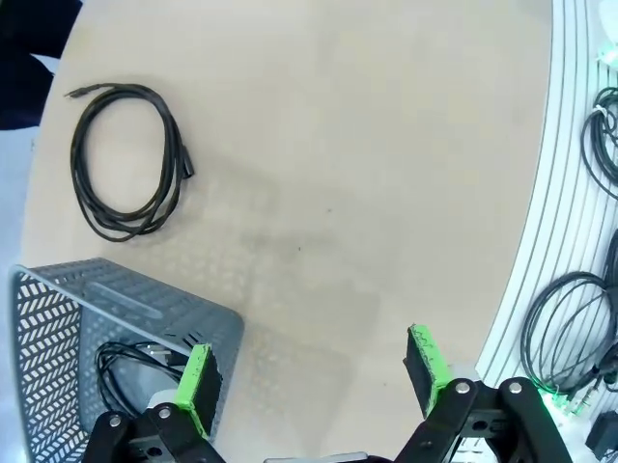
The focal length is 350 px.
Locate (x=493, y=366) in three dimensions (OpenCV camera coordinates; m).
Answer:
(0.306, 0.214, 0.494)

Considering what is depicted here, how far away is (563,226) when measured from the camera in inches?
18.09

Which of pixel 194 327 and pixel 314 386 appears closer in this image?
pixel 194 327

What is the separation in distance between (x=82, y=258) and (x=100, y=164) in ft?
0.376

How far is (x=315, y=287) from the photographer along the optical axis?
0.344m

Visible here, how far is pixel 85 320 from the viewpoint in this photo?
36.1cm

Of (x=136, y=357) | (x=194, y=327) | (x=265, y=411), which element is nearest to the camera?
(x=194, y=327)

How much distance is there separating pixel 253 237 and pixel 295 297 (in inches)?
2.88

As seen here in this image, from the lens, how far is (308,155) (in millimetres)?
330

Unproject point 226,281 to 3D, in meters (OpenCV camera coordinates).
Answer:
(-0.084, 0.046, 0.348)

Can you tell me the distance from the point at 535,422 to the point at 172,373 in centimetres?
35.5

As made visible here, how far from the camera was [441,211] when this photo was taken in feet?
1.080

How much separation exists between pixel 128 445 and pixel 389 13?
0.397 metres

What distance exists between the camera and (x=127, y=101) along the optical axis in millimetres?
332

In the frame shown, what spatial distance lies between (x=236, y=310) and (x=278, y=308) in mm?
45

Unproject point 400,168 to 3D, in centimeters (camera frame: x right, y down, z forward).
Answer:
(8.9, -6.6, 32.7)

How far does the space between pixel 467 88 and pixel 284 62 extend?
0.190 metres

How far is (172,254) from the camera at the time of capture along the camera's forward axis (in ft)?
1.143

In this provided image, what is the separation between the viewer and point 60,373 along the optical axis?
1.080ft

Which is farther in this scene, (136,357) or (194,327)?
(136,357)

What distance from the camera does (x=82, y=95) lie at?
0.333 meters

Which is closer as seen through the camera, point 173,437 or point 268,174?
point 173,437

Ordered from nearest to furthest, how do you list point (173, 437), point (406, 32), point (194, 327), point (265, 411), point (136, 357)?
point (173, 437) → point (194, 327) → point (406, 32) → point (136, 357) → point (265, 411)
